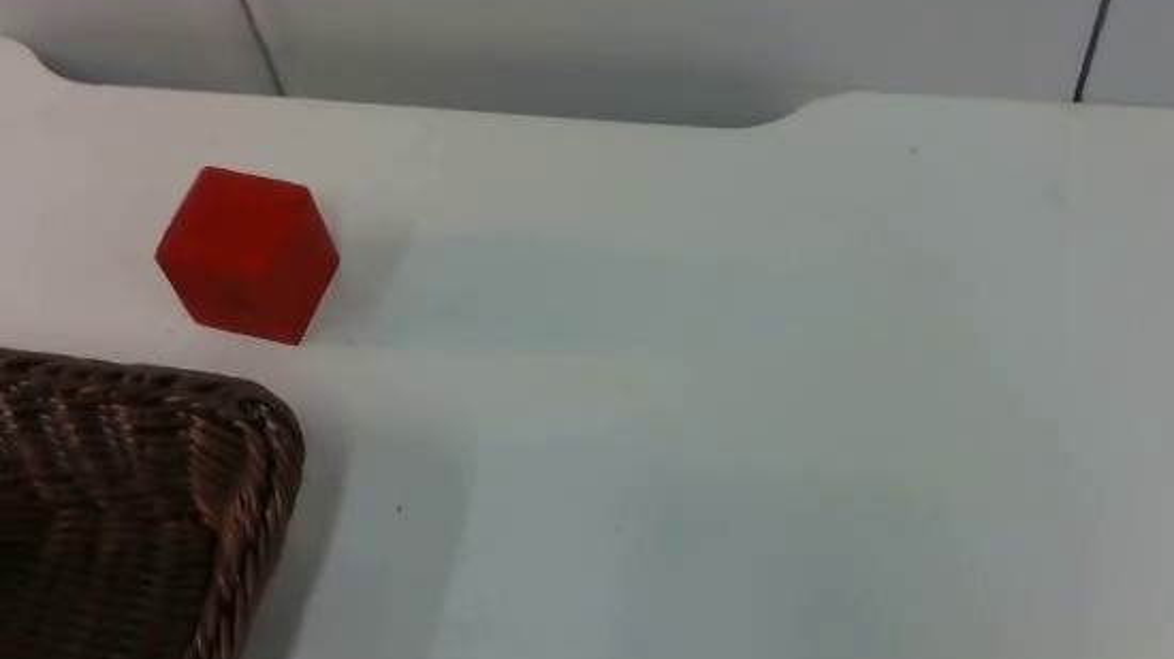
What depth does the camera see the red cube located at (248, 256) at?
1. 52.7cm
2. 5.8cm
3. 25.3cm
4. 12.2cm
1
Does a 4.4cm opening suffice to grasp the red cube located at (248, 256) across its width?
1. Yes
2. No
2
